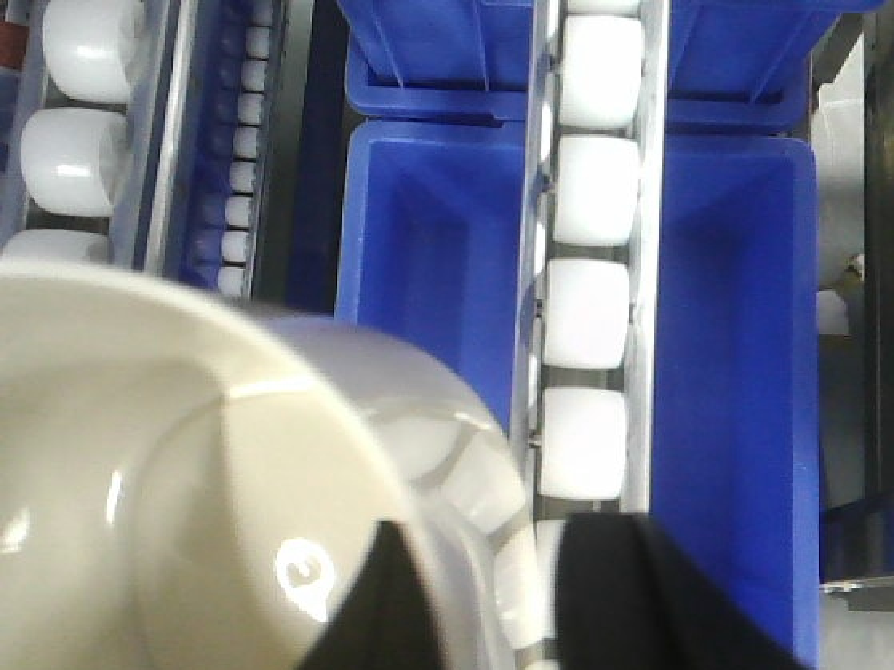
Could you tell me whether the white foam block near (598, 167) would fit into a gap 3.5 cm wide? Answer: yes
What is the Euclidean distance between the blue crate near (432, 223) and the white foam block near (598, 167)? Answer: 51.2 cm
